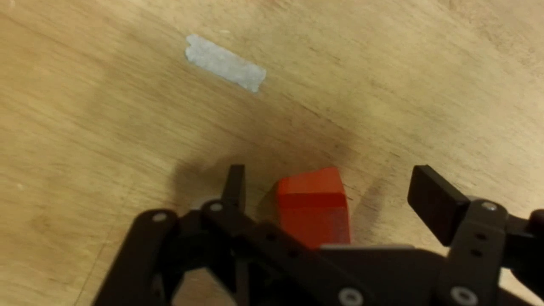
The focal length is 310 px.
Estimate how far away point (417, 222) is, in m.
0.194
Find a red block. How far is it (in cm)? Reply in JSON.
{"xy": [314, 219], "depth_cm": 14.6}
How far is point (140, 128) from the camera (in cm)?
15.7
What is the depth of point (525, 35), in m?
0.181
